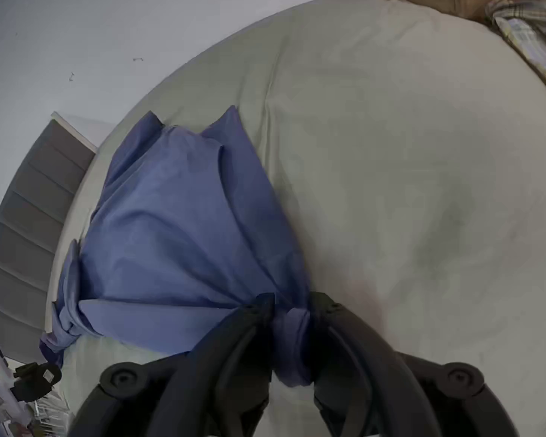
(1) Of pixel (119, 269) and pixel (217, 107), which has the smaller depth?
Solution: pixel (119, 269)
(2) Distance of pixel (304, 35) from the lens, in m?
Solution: 0.294
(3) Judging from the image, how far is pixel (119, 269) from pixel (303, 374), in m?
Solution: 0.211
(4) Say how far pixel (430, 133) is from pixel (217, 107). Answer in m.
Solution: 0.269
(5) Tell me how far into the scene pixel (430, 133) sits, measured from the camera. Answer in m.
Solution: 0.118
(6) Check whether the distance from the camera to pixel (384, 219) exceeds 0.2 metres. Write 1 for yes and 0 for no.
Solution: 0
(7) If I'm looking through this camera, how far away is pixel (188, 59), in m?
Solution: 0.687
